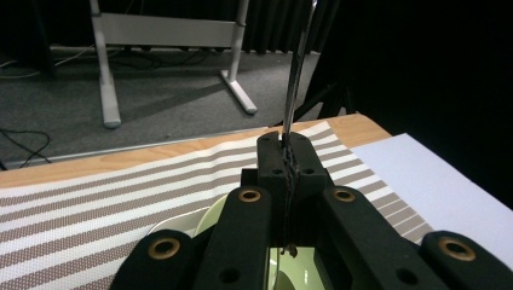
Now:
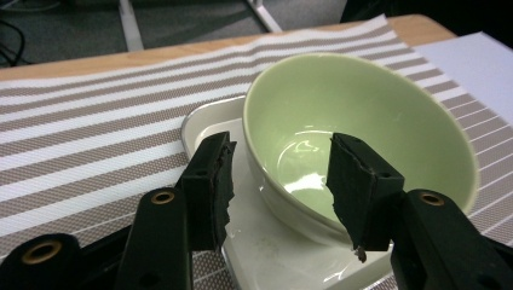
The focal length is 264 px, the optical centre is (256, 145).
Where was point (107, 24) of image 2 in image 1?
[85, 93]
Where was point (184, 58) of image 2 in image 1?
[153, 163]
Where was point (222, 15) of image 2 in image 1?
[198, 87]
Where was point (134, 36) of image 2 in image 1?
[112, 105]
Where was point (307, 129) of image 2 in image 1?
hidden
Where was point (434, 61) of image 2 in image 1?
[368, 162]
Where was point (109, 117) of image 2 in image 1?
[77, 230]
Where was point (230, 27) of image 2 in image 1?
[205, 98]
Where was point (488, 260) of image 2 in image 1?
on the gripper
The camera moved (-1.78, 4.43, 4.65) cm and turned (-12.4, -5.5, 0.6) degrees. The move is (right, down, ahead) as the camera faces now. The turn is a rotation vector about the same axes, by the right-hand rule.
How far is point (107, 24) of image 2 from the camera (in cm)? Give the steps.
Same point in image 1: (85, 93)
Lens distortion: small
With the camera's turn undone = (85, 93) rotated by (12.4, 5.5, -0.6) degrees = (108, 37)
Shift in y = 37 - 24 = 13 px
Pixels from centre = 37 - 145 = -108 px
Depth = (focal length * move down - pixels from centre * move ahead) / shift = (264 * 4.43 - (-108) * 4.65) / 13 = (1169.52 - (-502.2)) / 13 = 1671.72 / 13 = 128.6 cm
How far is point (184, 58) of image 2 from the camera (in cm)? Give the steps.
Same point in image 1: (153, 163)
Lens distortion: small
With the camera's turn undone = (153, 163) rotated by (12.4, 5.5, -0.6) degrees = (180, 107)
Shift in y = 107 - 58 = 49 px
Pixels from centre = 107 - 145 = -38 px
Depth = (focal length * move down - pixels from centre * move ahead) / shift = (264 * 4.43 - (-38) * 4.65) / 49 = (1169.52 - (-176.7)) / 49 = 1346.22 / 49 = 27.5 cm
